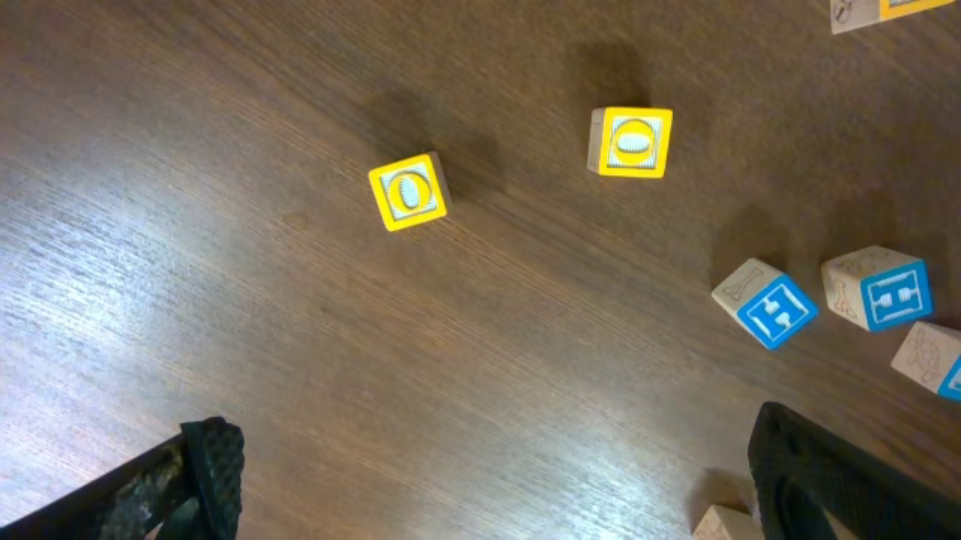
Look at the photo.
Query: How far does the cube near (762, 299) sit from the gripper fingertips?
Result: 20.1 centimeters
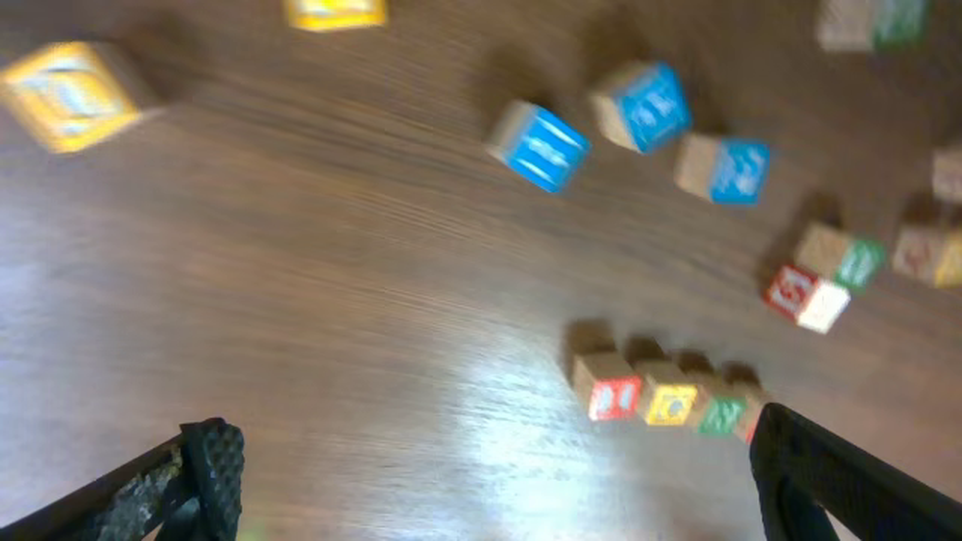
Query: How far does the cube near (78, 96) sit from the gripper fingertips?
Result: 19.7 centimeters
